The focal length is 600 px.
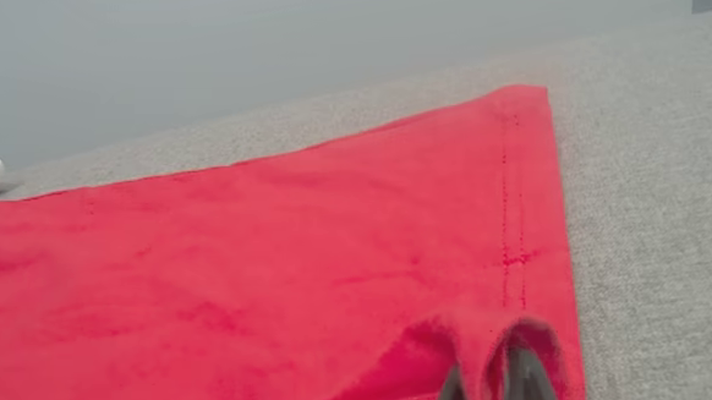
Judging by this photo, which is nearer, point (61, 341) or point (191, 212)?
point (61, 341)

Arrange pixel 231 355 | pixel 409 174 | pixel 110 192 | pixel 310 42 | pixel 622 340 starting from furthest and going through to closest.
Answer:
1. pixel 310 42
2. pixel 110 192
3. pixel 409 174
4. pixel 231 355
5. pixel 622 340

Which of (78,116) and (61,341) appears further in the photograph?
(78,116)

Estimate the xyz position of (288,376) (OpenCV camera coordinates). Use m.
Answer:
(-0.017, 0.043, 0.148)

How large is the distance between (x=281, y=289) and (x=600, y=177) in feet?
0.335

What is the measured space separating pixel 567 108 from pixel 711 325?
120 mm

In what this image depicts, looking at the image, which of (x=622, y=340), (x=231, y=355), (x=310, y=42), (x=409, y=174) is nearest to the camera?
(x=622, y=340)

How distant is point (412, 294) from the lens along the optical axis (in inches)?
6.29

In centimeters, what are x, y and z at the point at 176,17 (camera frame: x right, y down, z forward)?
(-15.4, -15.7, 62.4)

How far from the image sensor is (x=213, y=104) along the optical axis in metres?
0.669

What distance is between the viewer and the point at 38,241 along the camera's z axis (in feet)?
0.799

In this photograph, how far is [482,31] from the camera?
588mm

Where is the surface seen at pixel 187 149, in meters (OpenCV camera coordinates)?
(-0.071, -0.020, 0.294)

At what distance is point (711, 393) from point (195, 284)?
14.7 centimetres

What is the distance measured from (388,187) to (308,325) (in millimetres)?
62

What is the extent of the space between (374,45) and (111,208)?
406mm

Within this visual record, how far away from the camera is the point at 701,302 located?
0.130m

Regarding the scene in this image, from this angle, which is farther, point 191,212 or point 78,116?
point 78,116

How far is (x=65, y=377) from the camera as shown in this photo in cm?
17.4

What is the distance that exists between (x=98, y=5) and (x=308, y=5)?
18.4cm

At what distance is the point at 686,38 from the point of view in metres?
0.243

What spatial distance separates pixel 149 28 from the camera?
2.078ft

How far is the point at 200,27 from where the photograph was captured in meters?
0.626
